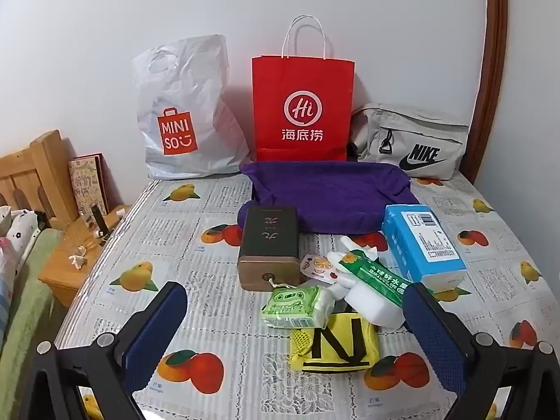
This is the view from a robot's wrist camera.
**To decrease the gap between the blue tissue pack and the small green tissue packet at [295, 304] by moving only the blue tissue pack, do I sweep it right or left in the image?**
left

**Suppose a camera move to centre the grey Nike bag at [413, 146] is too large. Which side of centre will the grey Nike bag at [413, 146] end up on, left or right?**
left

